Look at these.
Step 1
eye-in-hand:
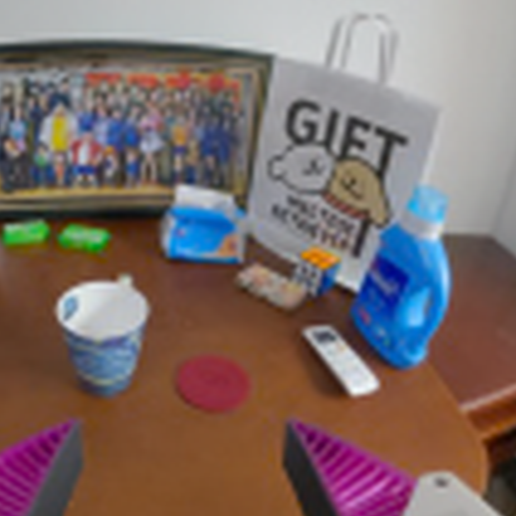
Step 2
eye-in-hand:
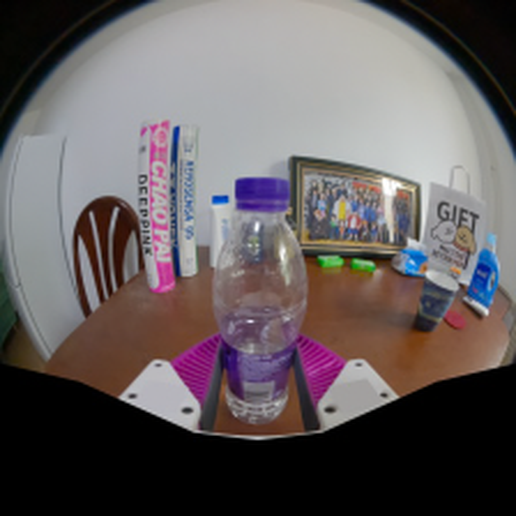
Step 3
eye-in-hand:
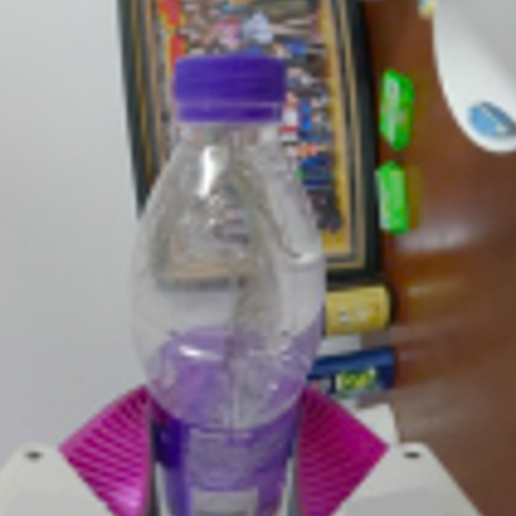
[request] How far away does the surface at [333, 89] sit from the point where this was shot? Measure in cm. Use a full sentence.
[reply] The camera sees the surface at [333, 89] at a depth of 54.4 cm.
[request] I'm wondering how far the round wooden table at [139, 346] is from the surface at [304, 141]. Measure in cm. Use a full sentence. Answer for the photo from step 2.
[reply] The 3D distance between the surface at [304, 141] and the round wooden table at [139, 346] comes to 78.2 cm.
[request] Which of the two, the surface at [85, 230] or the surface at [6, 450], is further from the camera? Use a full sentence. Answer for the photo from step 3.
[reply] Between the surface at [85, 230] and the surface at [6, 450], the one lying at greater depth is the surface at [6, 450].
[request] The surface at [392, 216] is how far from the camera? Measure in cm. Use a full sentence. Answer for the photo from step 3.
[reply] The surface at [392, 216] is at a depth of 49.5 cm.
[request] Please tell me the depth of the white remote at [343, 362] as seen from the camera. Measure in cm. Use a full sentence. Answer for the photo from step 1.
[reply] The camera depth at the white remote at [343, 362] is 53.8 cm.
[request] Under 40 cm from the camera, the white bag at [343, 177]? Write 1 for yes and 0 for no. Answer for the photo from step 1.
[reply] 0
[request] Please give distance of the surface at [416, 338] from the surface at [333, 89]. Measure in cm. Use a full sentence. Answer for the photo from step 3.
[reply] A straight line from the surface at [416, 338] to the surface at [333, 89] would be 34.4 cm long.
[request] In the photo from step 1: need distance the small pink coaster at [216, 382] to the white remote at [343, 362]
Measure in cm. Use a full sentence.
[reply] The distance separating the small pink coaster at [216, 382] and the white remote at [343, 362] is roughly 16.8 cm.
